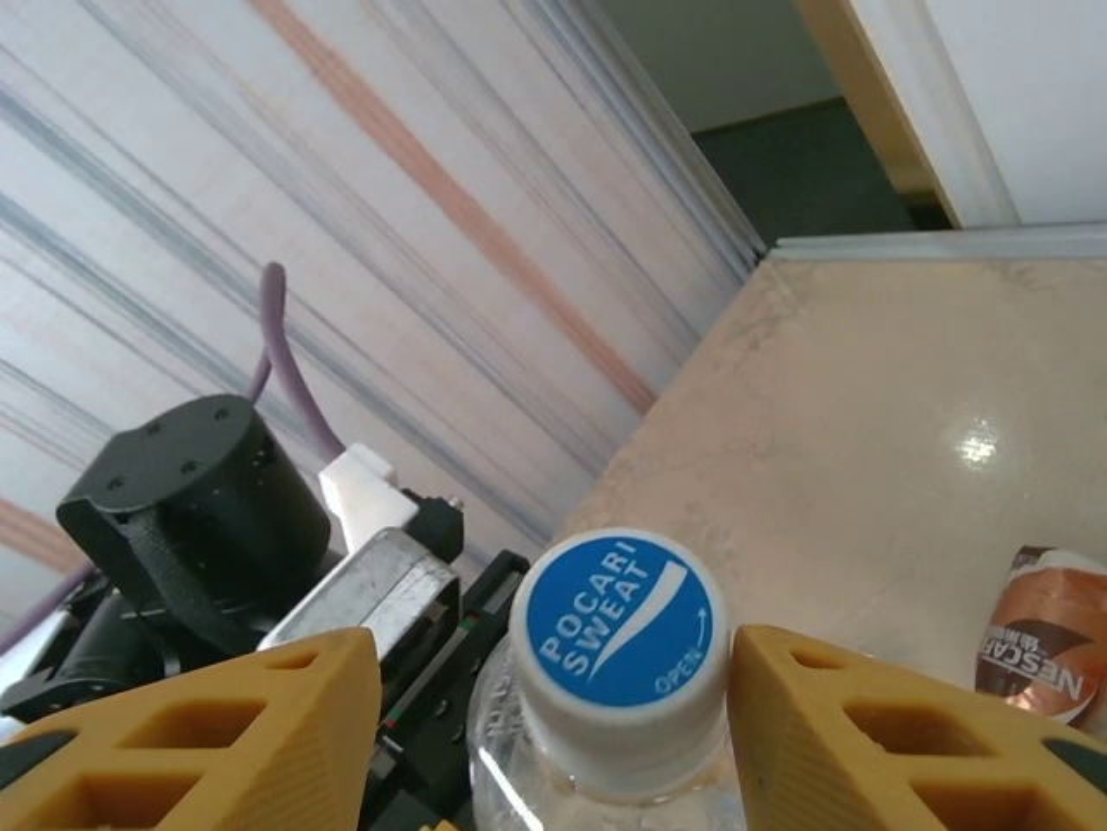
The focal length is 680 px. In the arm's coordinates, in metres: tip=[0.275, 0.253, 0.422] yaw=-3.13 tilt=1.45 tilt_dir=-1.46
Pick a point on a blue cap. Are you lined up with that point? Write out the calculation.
Blue cap: pixel (614, 636)
Spot straight below the gripper: (554, 657)
Gap right in the picture ≈ 0.010 m
Gap up in the picture ≈ 0.000 m
Picture right, in the arm's axes = (cos(yaw), sin(yaw)) = (cos(-3.13), sin(-3.13)) = (-1.000, -0.012)
Picture up, in the arm's axes = (-sin(yaw), cos(yaw)) = (0.012, -1.000)
Move = gap right * picture right + gap up * picture up = 0.010 * (-1.000, -0.012) + 0.000 * (0.012, -1.000) = (-0.010, 0.000) m
Target = tip + move = (0.275, 0.253) + (-0.010, 0.000) = (0.265, 0.253) m
Distance to move = sqrt((-0.010)^2 + 0.000^2) = 0.010 m
Lined up (within 0.02 m)? 0.010 < 0.02, so yes
